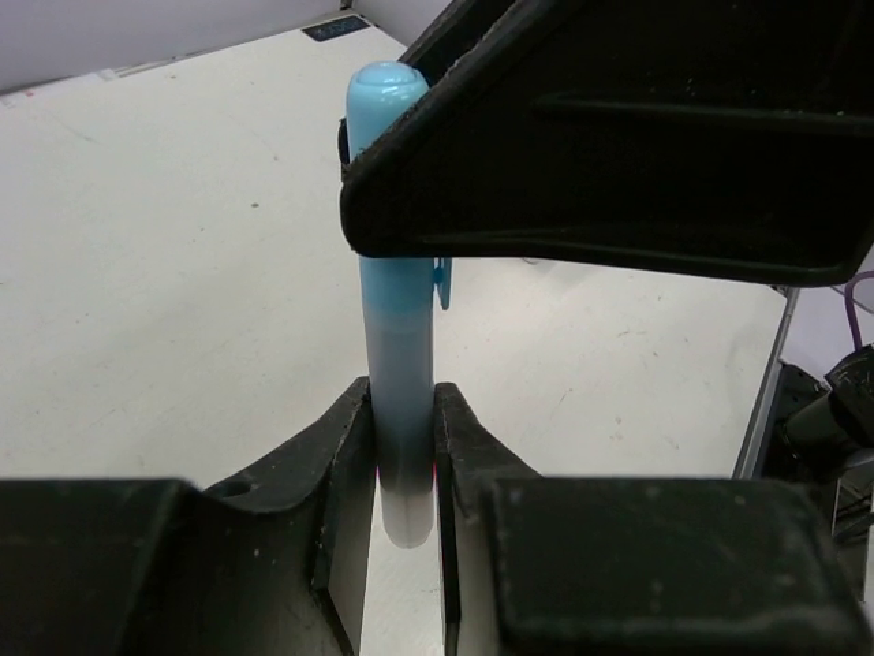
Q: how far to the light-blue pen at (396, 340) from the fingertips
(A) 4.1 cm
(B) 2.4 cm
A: A
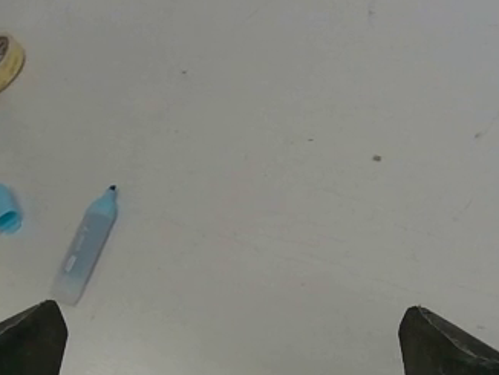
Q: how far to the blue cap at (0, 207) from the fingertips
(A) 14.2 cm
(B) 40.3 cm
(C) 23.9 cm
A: B
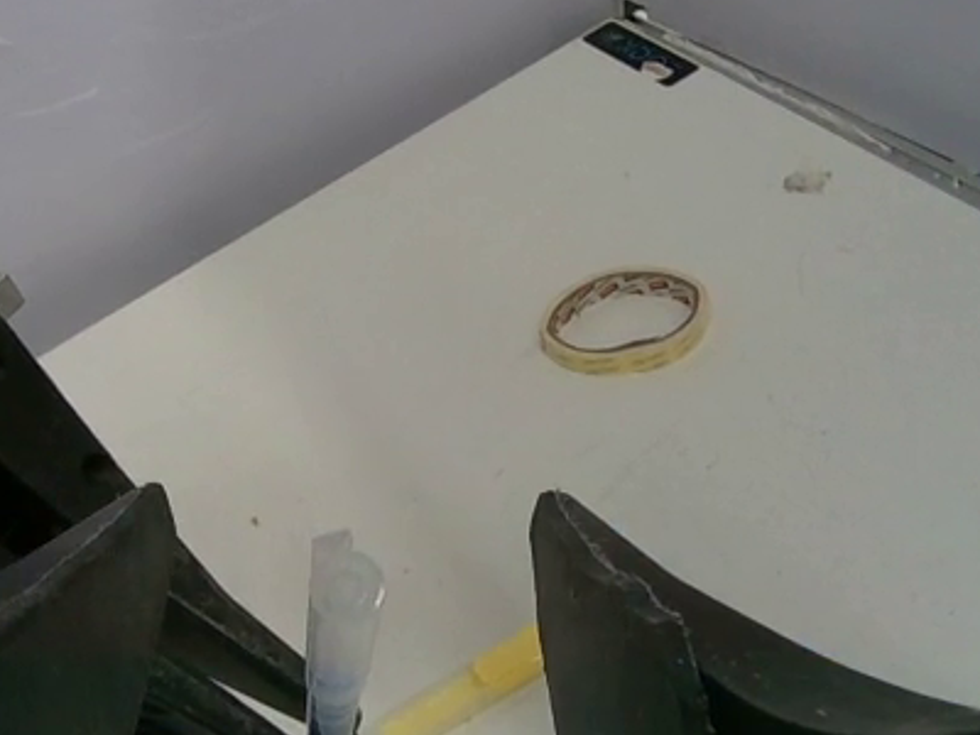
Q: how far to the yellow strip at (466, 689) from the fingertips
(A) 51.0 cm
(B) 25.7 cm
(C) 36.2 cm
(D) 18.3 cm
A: C
